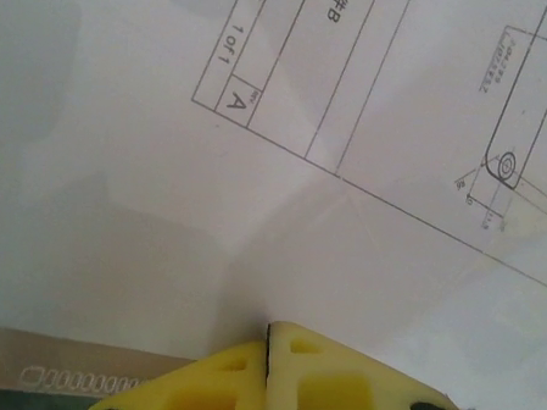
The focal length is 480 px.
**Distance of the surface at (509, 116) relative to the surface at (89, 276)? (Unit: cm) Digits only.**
10.8

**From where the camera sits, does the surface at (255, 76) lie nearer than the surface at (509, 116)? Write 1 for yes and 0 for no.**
1

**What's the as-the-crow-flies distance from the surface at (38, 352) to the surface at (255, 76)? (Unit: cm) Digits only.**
6.2

